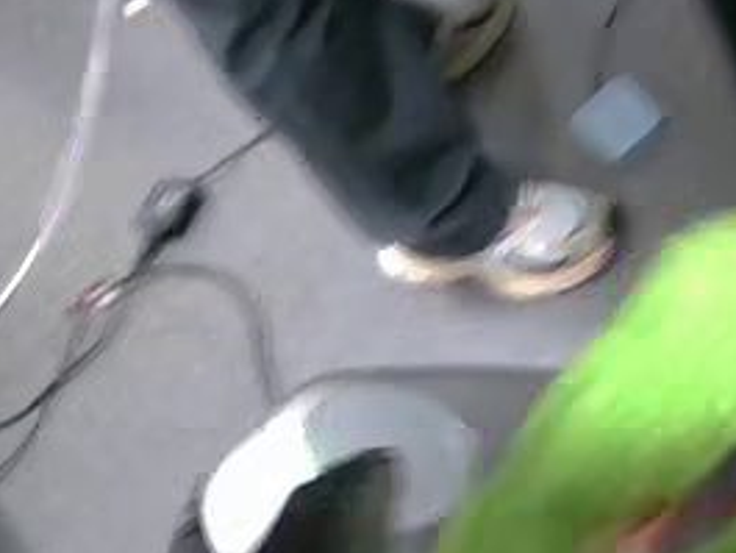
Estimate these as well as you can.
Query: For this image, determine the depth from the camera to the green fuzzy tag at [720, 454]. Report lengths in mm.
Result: Approximately 99 mm.
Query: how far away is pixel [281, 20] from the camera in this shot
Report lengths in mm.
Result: About 866 mm.
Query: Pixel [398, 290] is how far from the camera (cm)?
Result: Maybe 122.3 cm.
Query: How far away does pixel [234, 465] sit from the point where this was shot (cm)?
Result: That's 37.1 cm.
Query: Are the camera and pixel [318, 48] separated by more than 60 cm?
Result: Yes
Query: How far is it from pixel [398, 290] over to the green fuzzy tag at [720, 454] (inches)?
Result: Roughly 44.2 in.
